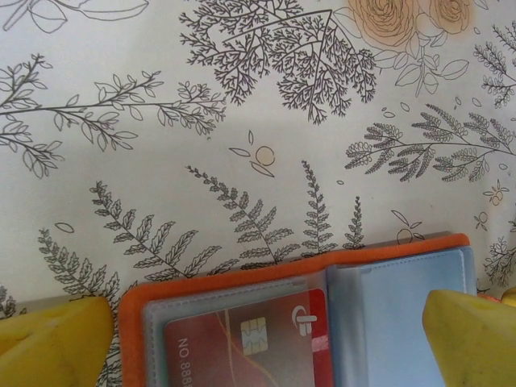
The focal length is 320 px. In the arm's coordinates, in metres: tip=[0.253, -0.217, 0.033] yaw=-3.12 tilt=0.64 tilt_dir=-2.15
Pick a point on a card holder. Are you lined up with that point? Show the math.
Card holder: at (282, 275)
Where the gripper would land, going straight down: (259, 304)
Offset right in the image ≈ 0.011 m
Offset up in the image ≈ 0.007 m
Image right, in the arm's axes = (cos(yaw), sin(yaw)) = (cos(-3.12), sin(-3.12)) = (-1.000, -0.022)
Image up, in the arm's axes = (-sin(yaw), cos(yaw)) = (0.022, -1.000)
Move = offset right · image right + offset up · image up = 0.011 · (-1.000, -0.022) + 0.007 · (0.022, -1.000) = (-0.011, -0.007) m
New position = tip + move = (0.253, -0.217) + (-0.011, -0.007) = (0.242, -0.224) m
Length of the move = √((-0.011)² + (-0.007)²) = 0.013 m
Lined up (within 0.02 m)? 0.013 < 0.02, so yes
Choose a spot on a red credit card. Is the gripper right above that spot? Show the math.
Red credit card: at (243, 347)
Where the gripper would land, going straight down: (259, 304)
Offset right in the image ≈ -0.005 m
Offset up in the image ≈ -0.013 m
Image right, in the arm's axes = (cos(yaw), sin(yaw)) = (cos(-3.12), sin(-3.12)) = (-1.000, -0.022)
Image up, in the arm's axes = (-sin(yaw), cos(yaw)) = (0.022, -1.000)
Move = offset right · image right + offset up · image up = -0.005 · (-1.000, -0.022) + (-0.013) · (0.022, -1.000) = (0.005, 0.013) m
New position = tip + move = (0.253, -0.217) + (0.005, 0.013) = (0.258, -0.204) m
Length of the move = √(0.005² + 0.013²) = 0.014 m
Lined up (within 0.02 m)? 0.014 < 0.02, so yes
